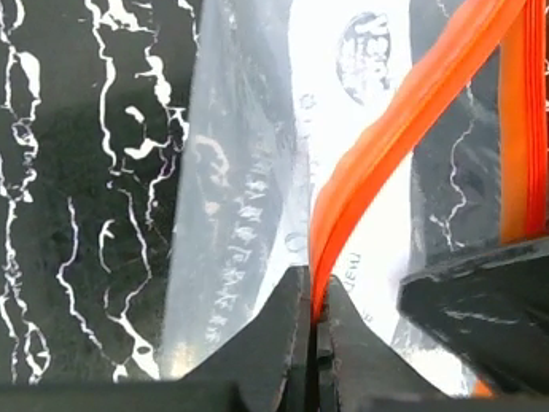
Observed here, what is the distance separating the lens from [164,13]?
1.164ft

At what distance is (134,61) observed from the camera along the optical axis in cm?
35.2

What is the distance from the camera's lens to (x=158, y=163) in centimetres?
34.3

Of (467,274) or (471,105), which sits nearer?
(467,274)

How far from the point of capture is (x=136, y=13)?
0.356 m

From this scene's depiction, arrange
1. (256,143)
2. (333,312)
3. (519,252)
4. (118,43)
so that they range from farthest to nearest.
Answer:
(118,43), (256,143), (519,252), (333,312)

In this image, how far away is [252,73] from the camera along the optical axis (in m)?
0.333

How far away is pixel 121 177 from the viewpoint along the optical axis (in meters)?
0.344

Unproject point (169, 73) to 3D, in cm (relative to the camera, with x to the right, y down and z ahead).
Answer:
(-5.8, -7.3, 35.0)

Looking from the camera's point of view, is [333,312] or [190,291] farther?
[190,291]

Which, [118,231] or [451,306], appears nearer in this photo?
[451,306]

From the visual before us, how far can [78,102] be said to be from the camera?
35.2 centimetres

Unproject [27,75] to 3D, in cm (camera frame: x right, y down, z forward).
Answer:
(-13.7, -7.3, 35.6)

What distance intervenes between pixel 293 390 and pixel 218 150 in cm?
26.4

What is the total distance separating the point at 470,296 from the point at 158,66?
0.816 ft

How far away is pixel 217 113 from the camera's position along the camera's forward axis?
13.42 inches

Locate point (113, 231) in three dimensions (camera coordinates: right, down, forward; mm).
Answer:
(-85, 14, 340)

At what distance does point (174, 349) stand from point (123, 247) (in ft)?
0.199

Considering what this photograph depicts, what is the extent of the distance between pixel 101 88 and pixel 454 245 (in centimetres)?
21.2

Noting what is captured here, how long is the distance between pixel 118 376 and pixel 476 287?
0.762ft

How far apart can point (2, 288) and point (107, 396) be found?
0.336m

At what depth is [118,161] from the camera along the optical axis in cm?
34.5

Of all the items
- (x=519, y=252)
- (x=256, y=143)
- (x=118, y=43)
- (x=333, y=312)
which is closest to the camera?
(x=333, y=312)
